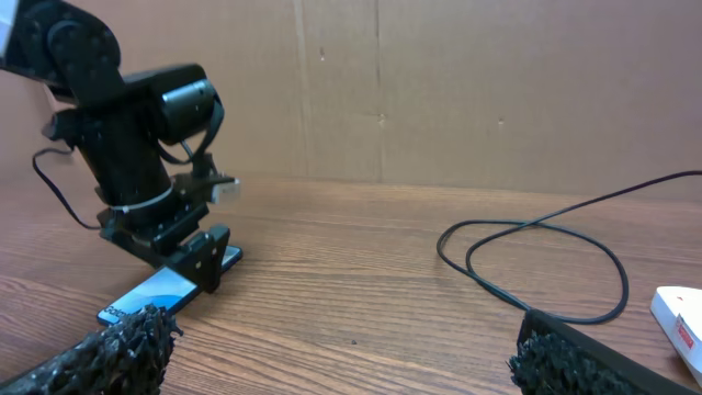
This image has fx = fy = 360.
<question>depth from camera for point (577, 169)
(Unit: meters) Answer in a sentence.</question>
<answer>From the lens, point (577, 169) is about 0.545 m away.</answer>
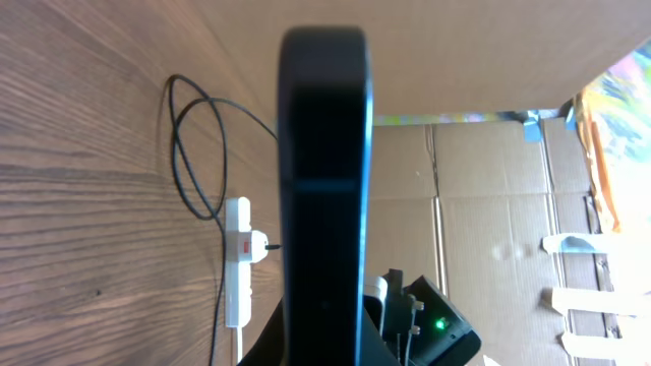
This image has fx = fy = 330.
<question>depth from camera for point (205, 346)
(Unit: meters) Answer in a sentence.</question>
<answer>From the lens, point (205, 346) is about 0.447 m away.</answer>
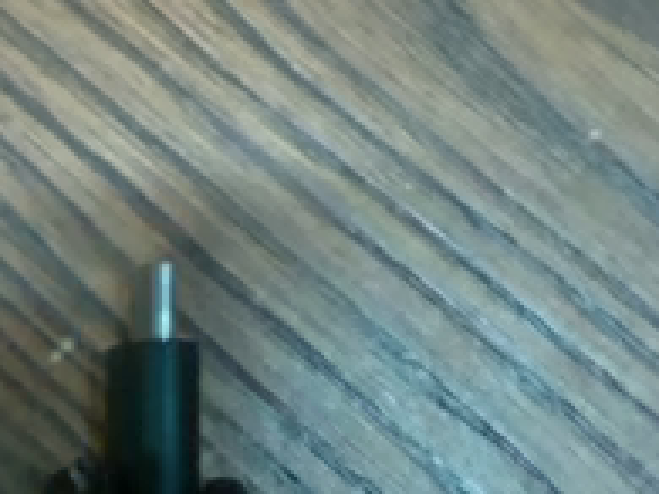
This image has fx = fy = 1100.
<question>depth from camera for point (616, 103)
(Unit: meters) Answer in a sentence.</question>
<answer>From the lens, point (616, 103) is about 0.120 m away.</answer>
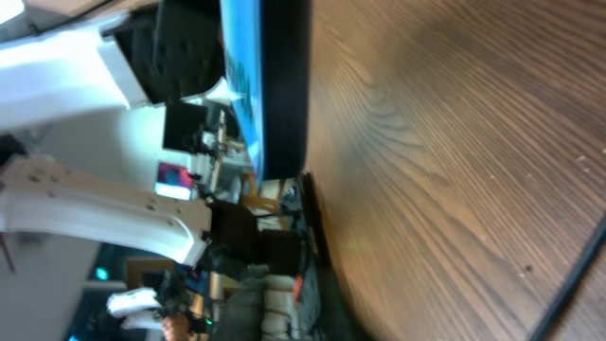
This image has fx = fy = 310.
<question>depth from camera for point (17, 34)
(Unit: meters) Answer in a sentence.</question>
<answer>From the lens, point (17, 34) is about 0.206 m away.</answer>
